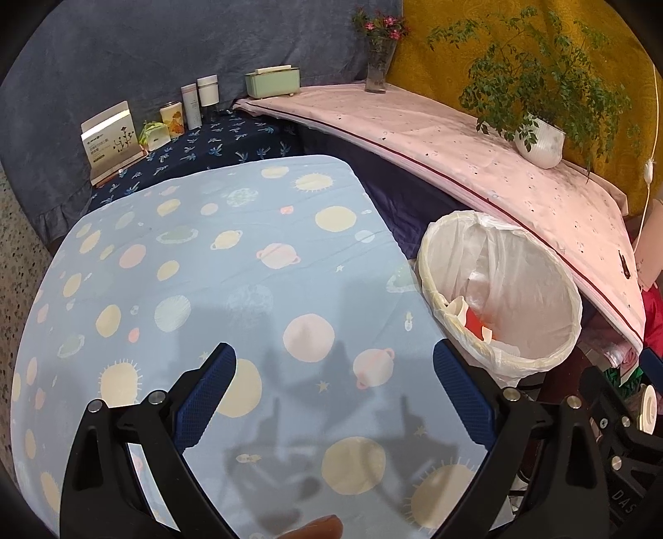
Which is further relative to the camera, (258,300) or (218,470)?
(258,300)

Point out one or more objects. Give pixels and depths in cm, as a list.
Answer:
- blue table (232, 265): 28.0 cm
- dark blue cloth (216, 141): 65.4 cm

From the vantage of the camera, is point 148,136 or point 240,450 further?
point 148,136

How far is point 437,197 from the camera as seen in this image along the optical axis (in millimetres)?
546

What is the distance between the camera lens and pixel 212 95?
2.426ft

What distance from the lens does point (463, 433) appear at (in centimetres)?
16.2

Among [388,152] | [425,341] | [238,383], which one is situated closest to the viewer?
[238,383]

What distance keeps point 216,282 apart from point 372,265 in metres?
0.17

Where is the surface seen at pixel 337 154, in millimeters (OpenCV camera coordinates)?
(15, -367, 754)

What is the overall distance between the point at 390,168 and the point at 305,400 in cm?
60.3

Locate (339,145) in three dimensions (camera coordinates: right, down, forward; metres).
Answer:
(0.021, -0.381, 0.720)

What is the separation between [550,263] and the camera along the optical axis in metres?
0.28

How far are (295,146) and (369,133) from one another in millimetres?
406

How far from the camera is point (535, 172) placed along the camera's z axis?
46.4 cm

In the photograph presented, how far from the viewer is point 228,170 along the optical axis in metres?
0.44

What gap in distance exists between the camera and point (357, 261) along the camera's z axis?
11.24 inches

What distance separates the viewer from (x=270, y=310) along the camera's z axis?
243mm

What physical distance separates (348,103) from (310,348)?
798 mm
